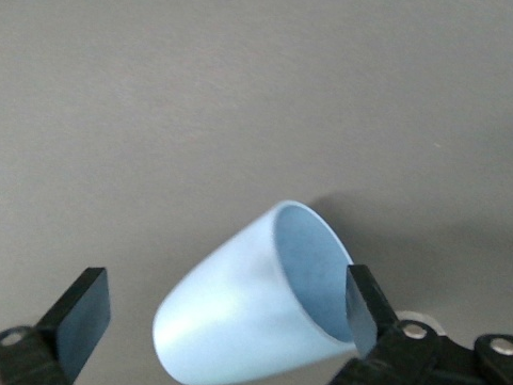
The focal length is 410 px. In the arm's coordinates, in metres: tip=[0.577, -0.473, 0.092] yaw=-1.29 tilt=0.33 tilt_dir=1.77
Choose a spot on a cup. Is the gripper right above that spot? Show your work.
Cup: at (257, 313)
Spot straight below the gripper: (251, 269)
Error right in the image: about 0.004 m
Error up in the image: about -0.018 m
Image right, in the arm's axes = (cos(yaw), sin(yaw)) = (cos(-1.29), sin(-1.29)) = (0.277, -0.961)
Image up, in the arm's axes = (-sin(yaw), cos(yaw)) = (0.961, 0.277)
Move = error right * image right + error up * image up = 0.004 * (0.277, -0.961) + (-0.018) * (0.961, 0.277) = (-0.016, -0.009) m
Goal = tip + move = (0.577, -0.473) + (-0.016, -0.009) = (0.561, -0.482) m
Length of the move = sqrt((-0.016)^2 + (-0.009)^2) = 0.018 m
Lined up (within 0.02 m)? 0.018 < 0.02, so yes
